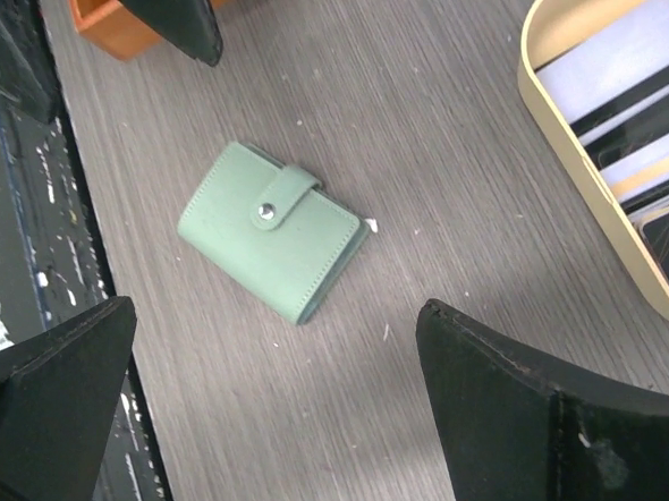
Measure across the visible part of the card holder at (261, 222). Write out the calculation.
Real size ≈ 8.0 cm
Opposite edges: (233, 278), (311, 174)
Apparent size = sqrt((311 - 233)^2 + (278 - 174)^2) = 130 px
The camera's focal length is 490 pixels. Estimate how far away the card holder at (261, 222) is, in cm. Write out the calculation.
Depth = focal length * real size / apparent size = 490 * 8.0 / 130 = 30.2 cm
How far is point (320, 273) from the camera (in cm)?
28.6
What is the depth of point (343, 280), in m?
0.30
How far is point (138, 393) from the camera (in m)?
0.35
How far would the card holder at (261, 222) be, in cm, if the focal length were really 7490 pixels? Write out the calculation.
Depth = focal length * real size / apparent size = 7490 * 8.0 / 130 = 460.9 cm
